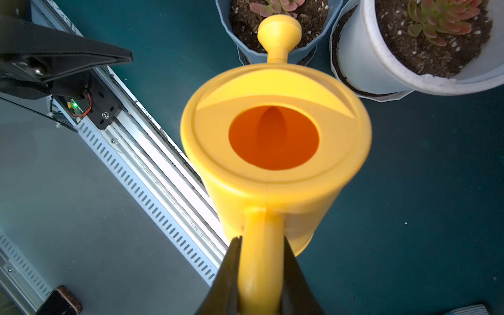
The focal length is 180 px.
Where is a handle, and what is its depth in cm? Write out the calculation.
Position in the image: (261, 256)
Opposite edges: (239, 261), (283, 263)
Span in the image = sqrt((283 - 239)**2 + (263 - 261)**2) = 44 px
Actual span ~ 1.4 cm
Distance = focal length * actual span / span in the image = 180 * 1.4 / 44 = 5.7 cm
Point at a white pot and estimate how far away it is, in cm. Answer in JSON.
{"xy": [375, 72], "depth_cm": 23.4}
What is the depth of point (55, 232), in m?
0.418
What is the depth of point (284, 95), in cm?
9.7
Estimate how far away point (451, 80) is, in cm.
15.8
